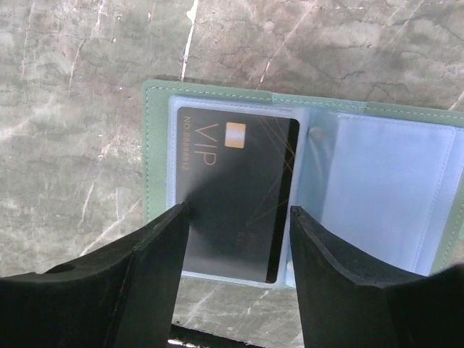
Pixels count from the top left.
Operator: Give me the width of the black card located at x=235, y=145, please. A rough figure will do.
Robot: 6cm
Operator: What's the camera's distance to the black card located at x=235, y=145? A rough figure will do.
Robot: 15cm
